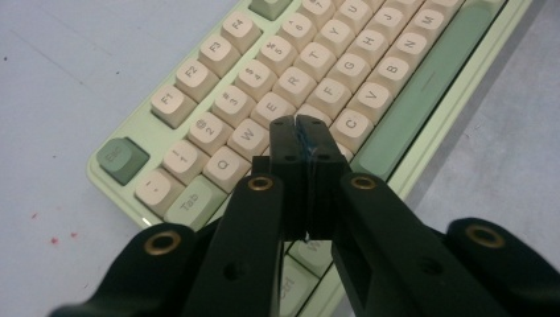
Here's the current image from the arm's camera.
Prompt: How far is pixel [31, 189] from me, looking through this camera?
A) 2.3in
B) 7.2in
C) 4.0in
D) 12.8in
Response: B

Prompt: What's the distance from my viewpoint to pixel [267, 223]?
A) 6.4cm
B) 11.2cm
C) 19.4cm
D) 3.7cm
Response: A

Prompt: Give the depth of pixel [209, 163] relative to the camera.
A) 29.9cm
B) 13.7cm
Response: B

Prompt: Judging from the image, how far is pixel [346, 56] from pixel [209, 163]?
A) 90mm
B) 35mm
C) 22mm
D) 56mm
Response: A

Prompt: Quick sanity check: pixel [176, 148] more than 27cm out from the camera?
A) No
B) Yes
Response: A

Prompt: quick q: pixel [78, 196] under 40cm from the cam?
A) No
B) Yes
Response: B

